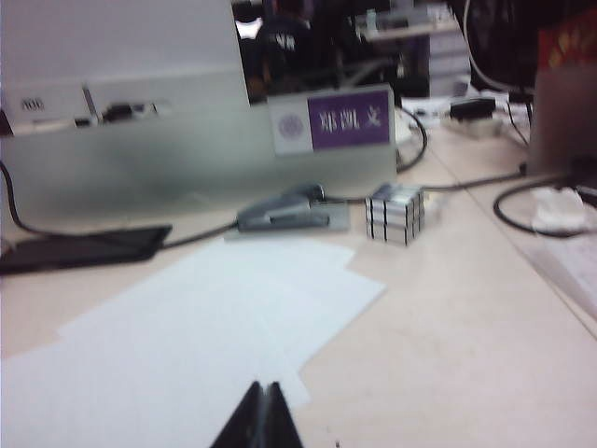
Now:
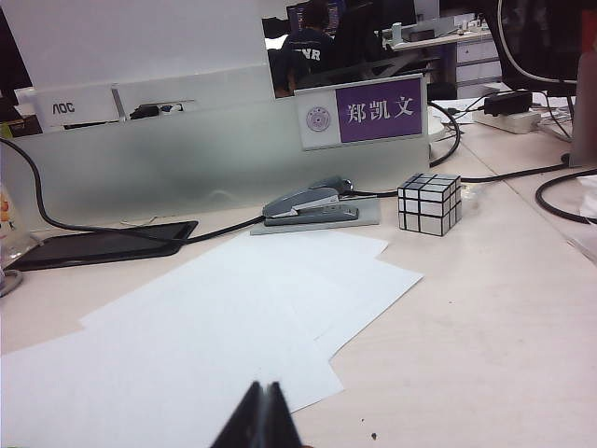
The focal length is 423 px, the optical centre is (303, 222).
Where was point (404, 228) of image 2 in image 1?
[371, 237]
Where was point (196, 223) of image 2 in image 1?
[170, 228]
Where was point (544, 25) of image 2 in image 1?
[507, 38]
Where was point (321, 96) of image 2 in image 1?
[293, 105]
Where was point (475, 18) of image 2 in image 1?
[447, 9]
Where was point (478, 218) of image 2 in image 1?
[440, 228]
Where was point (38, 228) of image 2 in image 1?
[10, 231]
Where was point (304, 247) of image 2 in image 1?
[277, 255]
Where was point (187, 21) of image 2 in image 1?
[159, 23]
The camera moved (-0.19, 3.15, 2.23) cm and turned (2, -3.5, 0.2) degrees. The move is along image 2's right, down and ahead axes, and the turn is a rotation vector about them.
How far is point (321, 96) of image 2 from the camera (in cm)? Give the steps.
Match in image 1: (293, 105)
Lens distortion: small
Without the rotation = (293, 105) rotated by (-2, 3.5, -0.2) degrees = (318, 121)
Disparity in y = 121 − 96 = 25 px
Pixels from centre = 121 − 222 = -101 px
Depth = (focal length × move down − pixels from centre × move ahead) ÷ disparity = (423 × 3.15 − (-101) × 2.23) ÷ 25 = (1332.45 − (-225.23)) ÷ 25 = 1557.68 ÷ 25 = 62.3 cm
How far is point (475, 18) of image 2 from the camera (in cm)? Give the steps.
Match in image 1: (447, 9)
Lens distortion: small
Without the rotation = (447, 9) rotated by (-2, 3.5, -0.2) degrees = (473, 22)
Disparity in y = 22 − 18 = 4 px, too small to triangulate
Estimated depth ≈ 370.4 cm
